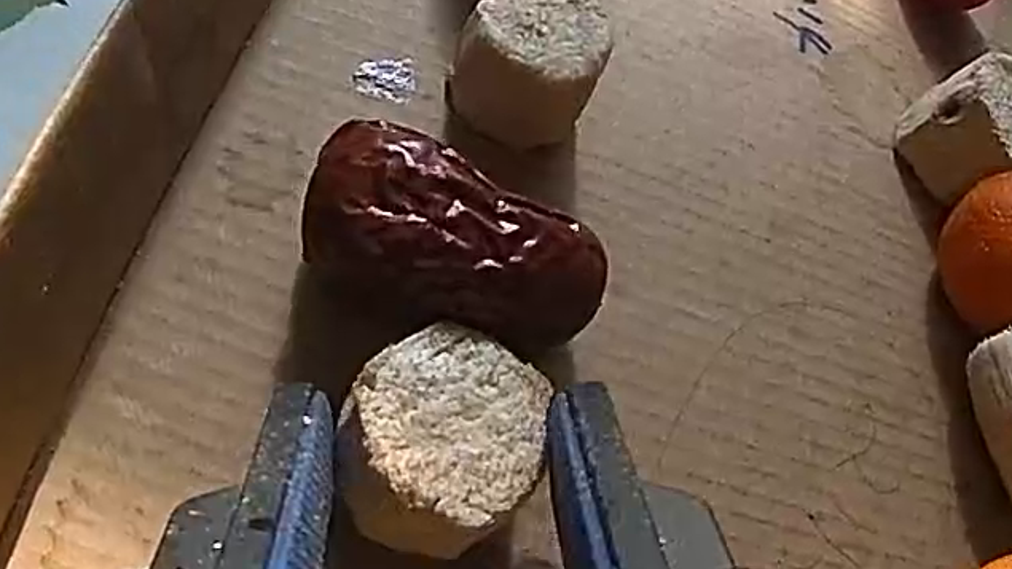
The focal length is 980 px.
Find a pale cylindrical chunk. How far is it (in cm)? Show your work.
Position in the image: (443, 461)
Opposite edges: (430, 558), (453, 327)
Apparent size = √((453 - 430)² + (558 - 327)²) = 232 px
True size ≈ 3.0 cm
Depth = focal length · true size / apparent size = 980 · 3.0 / 232 = 12.7 cm
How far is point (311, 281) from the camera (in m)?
0.145
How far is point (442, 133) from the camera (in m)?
0.164
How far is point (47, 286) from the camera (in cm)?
11.3
